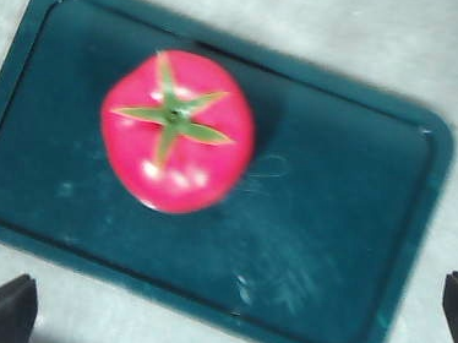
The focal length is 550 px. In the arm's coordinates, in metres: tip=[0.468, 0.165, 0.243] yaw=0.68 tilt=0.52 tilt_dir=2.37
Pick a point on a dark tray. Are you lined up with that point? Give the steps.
Dark tray: pixel (296, 265)
Going straight down, the gripper lands at: (262, 259)
Offset right in the image: about 0.020 m
Offset up in the image: about -0.003 m
Image right, in the arm's axes = (cos(yaw), sin(yaw)) = (cos(0.68), sin(0.68)) = (0.778, 0.629)
Image up, in the arm's axes = (-sin(yaw), cos(yaw)) = (-0.629, 0.778)
Move = offset right * image right + offset up * image up = 0.020 * (0.778, 0.629) + (-0.003) * (-0.629, 0.778) = (0.017, 0.010) m
Goal = tip + move = (0.468, 0.165) + (0.017, 0.010) = (0.485, 0.175) m
Distance to move = sqrt(0.017^2 + 0.010^2) = 0.01972 m
Lined up (within 0.02 m)? 0.01972 < 0.02, so yes
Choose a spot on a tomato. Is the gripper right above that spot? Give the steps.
Tomato: pixel (176, 124)
Going straight down, the gripper lands at: (262, 259)
Offset right in the image: about -0.040 m
Offset up in the image: about 0.065 m
Image right, in the arm's axes = (cos(yaw), sin(yaw)) = (cos(0.68), sin(0.68)) = (0.778, 0.629)
Image up, in the arm's axes = (-sin(yaw), cos(yaw)) = (-0.629, 0.778)
Move = offset right * image right + offset up * image up = -0.040 * (0.778, 0.629) + 0.065 * (-0.629, 0.778) = (-0.072, 0.025) m
Goal = tip + move = (0.468, 0.165) + (-0.072, 0.025) = (0.396, 0.190) m
Distance to move = sqrt((-0.072)^2 + 0.025^2) = 0.076 m
Lined up (within 0.02 m)? 0.076 >= 0.02, so no
